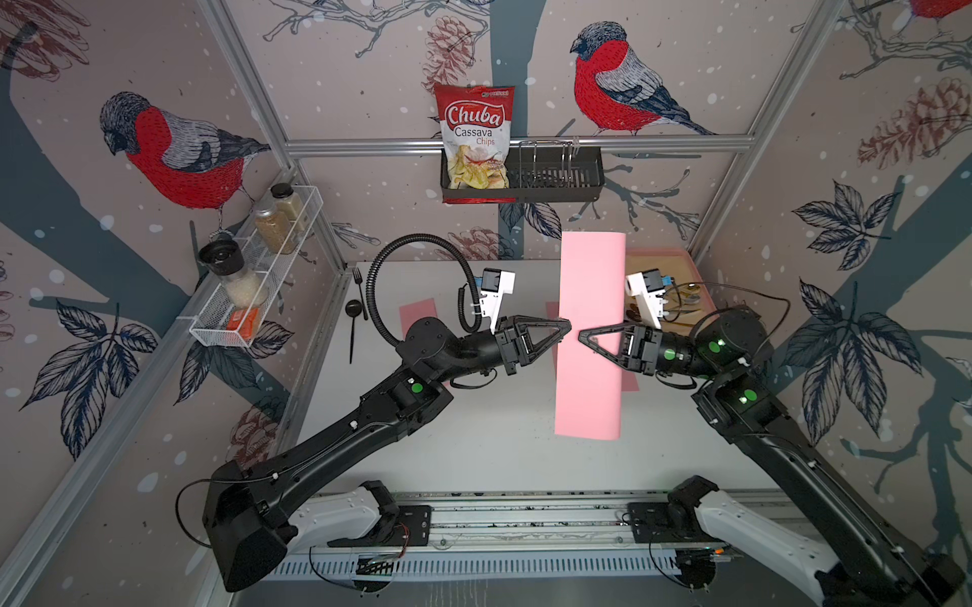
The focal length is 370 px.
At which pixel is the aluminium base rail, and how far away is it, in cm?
(461, 520), 76.5 cm
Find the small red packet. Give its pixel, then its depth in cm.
(249, 318), 68.0 cm
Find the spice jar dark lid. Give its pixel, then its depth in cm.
(289, 202), 81.6 cm
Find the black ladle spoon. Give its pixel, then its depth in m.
(354, 308), 1.102 m
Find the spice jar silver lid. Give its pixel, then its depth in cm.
(273, 226), 76.2 cm
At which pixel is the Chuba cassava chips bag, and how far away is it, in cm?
(475, 122), 83.1 cm
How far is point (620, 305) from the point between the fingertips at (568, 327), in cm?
8.1
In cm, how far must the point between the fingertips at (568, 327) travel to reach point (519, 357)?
8.4
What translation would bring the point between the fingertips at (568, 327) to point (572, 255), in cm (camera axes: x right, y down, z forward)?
0.7, -10.4, 0.2
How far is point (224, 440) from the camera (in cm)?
77.3
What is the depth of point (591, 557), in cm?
71.5
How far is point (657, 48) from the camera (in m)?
0.81
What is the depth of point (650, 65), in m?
0.84
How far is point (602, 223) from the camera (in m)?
1.20
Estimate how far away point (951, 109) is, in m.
0.55
